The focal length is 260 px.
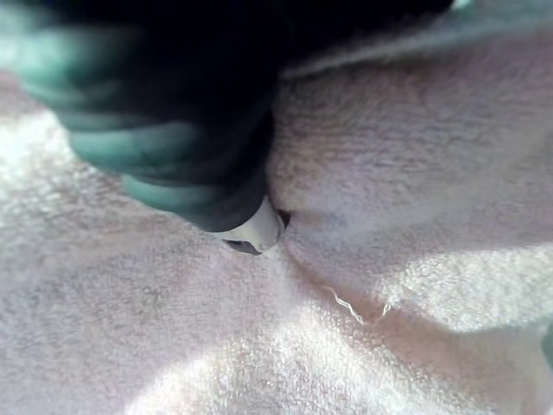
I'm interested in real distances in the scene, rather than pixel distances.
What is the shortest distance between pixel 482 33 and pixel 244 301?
11.7 cm

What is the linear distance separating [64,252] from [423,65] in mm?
130

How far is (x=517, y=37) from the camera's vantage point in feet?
0.237

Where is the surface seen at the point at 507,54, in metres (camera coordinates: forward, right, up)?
(0.074, 0.069, 0.047)

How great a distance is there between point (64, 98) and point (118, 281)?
7.1 centimetres

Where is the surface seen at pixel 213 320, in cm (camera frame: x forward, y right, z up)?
(10.8, -2.3, -4.3)

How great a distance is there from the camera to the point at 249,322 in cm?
10.9

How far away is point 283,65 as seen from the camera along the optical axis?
2.79 inches

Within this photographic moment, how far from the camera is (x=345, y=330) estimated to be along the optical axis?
0.105 meters

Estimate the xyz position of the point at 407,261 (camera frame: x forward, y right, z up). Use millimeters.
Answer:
(98, 52, -17)

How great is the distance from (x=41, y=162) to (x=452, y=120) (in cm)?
12.7

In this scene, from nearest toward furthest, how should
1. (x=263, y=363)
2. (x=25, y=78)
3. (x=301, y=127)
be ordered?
(x=25, y=78)
(x=301, y=127)
(x=263, y=363)

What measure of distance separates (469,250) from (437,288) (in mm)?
18

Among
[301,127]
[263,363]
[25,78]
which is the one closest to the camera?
[25,78]

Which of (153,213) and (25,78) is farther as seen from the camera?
(153,213)

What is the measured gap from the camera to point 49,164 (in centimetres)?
7.7

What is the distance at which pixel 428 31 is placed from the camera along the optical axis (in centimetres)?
7.4

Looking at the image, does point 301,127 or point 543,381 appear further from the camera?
point 543,381

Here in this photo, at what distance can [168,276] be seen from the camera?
100mm

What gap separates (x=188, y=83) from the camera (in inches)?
1.87

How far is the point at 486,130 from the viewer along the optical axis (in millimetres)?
85

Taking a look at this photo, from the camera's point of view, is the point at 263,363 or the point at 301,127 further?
the point at 263,363

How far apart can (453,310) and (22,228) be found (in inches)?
6.13
